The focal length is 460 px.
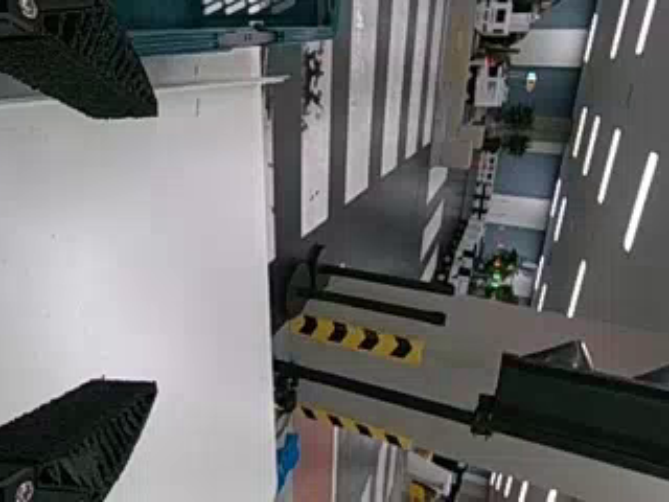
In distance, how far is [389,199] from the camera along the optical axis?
15.240 ft

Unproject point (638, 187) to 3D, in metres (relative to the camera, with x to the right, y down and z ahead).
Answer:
(3.929, -0.827, 5.883)

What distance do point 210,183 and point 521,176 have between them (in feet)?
48.720

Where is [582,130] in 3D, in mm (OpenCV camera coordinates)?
(6025, -2934, 11064)

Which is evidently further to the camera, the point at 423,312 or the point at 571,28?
the point at 571,28

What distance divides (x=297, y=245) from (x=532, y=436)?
1.589m

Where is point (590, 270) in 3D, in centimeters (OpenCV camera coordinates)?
(431.9, 33.5, 769.3)

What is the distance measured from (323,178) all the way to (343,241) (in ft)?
2.406

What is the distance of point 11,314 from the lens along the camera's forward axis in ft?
1.106

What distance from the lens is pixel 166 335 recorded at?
512 millimetres

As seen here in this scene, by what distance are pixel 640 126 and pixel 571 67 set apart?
25.868 feet

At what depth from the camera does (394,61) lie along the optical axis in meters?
3.914

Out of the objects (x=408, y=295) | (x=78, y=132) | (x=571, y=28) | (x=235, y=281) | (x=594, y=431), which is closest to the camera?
(x=78, y=132)

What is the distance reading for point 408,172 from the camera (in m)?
5.291

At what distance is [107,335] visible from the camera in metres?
0.431

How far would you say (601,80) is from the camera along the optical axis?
9.793 m

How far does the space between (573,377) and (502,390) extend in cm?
24.1

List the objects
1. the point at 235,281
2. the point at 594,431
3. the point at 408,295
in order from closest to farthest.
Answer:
the point at 235,281, the point at 594,431, the point at 408,295

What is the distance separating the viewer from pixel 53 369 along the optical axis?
381 mm

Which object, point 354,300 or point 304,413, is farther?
point 304,413

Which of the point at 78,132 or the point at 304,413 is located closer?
the point at 78,132

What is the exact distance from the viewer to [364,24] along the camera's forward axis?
10.183 ft

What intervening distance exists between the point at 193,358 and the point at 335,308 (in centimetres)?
232.7
